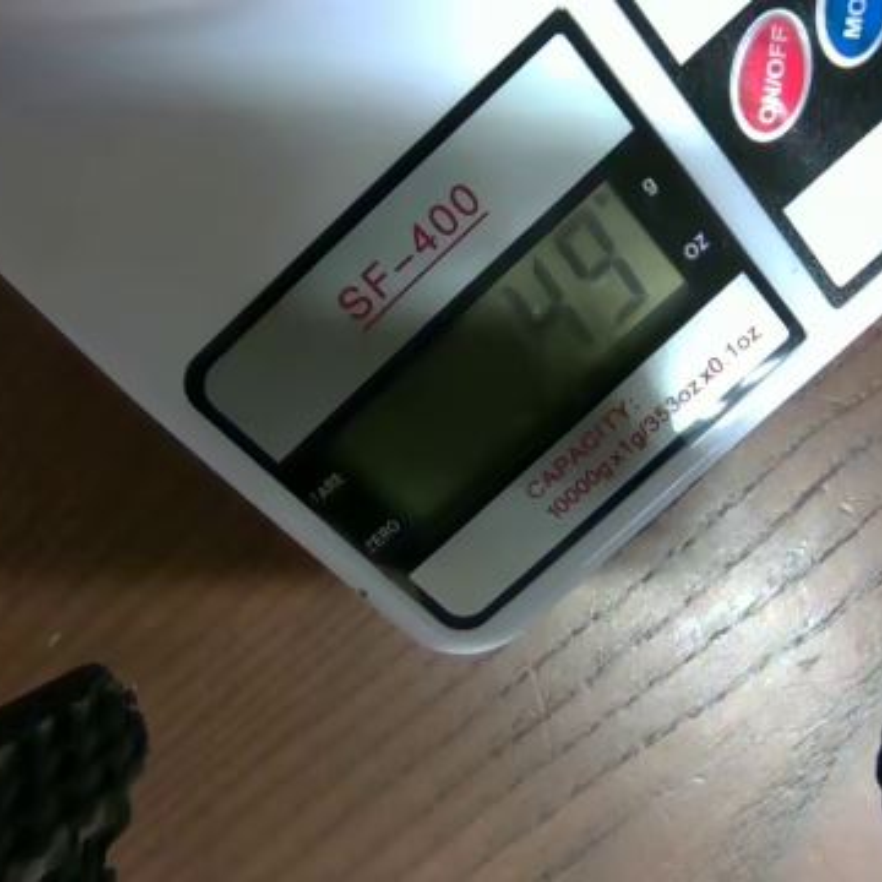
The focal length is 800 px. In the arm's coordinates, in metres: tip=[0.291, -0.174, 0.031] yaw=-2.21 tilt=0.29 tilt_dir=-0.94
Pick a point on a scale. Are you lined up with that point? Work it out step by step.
Scale: pixel (459, 246)
Going straight down, the gripper lands at: (496, 635)
Gap right in the image ≈ -0.006 m
Gap up in the image ≈ 0.057 m
Image right, in the arm's axes = (cos(yaw), sin(yaw)) = (cos(-2.21), sin(-2.21)) = (-0.597, -0.803)
Image up, in the arm's axes = (-sin(yaw), cos(yaw)) = (0.803, -0.597)
Move = gap right * image right + gap up * image up = -0.006 * (-0.597, -0.803) + 0.057 * (0.803, -0.597) = (0.049, -0.029) m
New position = tip + move = (0.291, -0.174) + (0.049, -0.029) = (0.340, -0.203) m
Distance to move = sqrt(0.049^2 + (-0.029)^2) = 0.057 m
Lined up (within 0.02 m)? 0.057 >= 0.02, so no
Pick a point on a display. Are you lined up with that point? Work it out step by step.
Display: pixel (537, 346)
Going straight down, the gripper lands at: (496, 635)
Gap right in the image ≈ 0.005 m
Gap up in the image ≈ 0.044 m
Image right, in the arm's axes = (cos(yaw), sin(yaw)) = (cos(-2.21), sin(-2.21)) = (-0.597, -0.803)
Image up, in the arm's axes = (-sin(yaw), cos(yaw)) = (0.803, -0.597)
Move = gap right * image right + gap up * image up = 0.005 * (-0.597, -0.803) + 0.044 * (0.803, -0.597) = (0.032, -0.030) m
New position = tip + move = (0.291, -0.174) + (0.032, -0.030) = (0.323, -0.204) m
Distance to move = sqrt(0.032^2 + (-0.030)^2) = 0.044 m
Lined up (within 0.02 m)? 0.044 >= 0.02, so no
